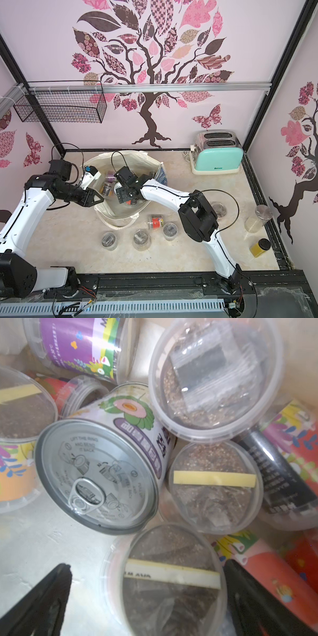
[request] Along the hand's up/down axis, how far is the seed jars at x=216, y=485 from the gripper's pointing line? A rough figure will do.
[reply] Up 3 centimetres
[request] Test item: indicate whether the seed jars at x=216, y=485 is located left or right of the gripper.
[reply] Right
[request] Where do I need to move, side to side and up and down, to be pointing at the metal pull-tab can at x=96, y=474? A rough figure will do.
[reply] Left 3 centimetres and up 3 centimetres
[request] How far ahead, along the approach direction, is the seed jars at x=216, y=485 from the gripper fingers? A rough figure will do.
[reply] Approximately 4 centimetres
